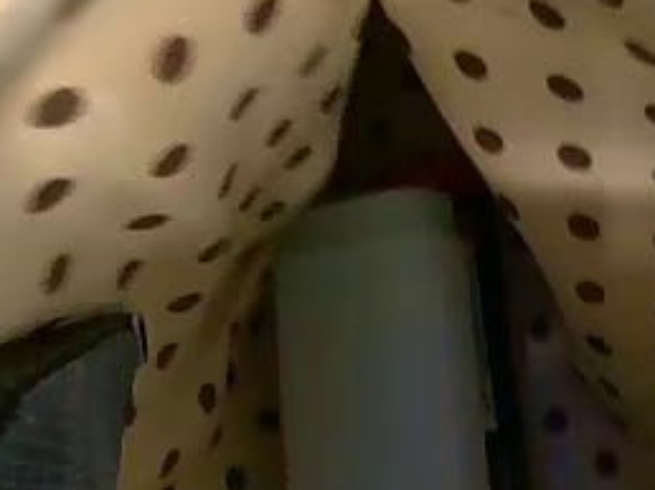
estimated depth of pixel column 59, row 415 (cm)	7.9
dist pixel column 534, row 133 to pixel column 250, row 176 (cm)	3.2
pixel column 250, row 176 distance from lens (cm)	11.1
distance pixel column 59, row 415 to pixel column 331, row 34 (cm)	4.8
